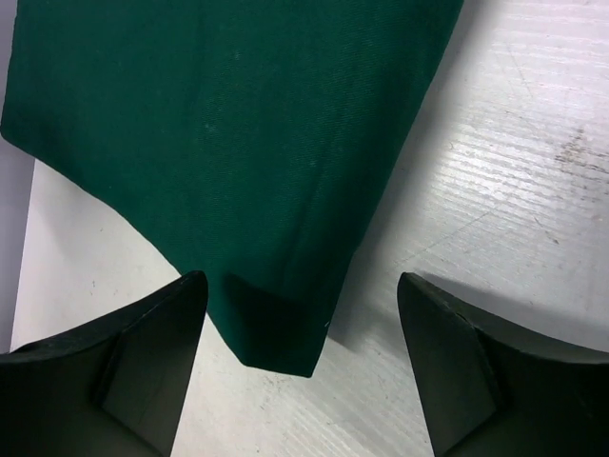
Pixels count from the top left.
left/right shift for the cloth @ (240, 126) (centimetres; positive means right): -2.3
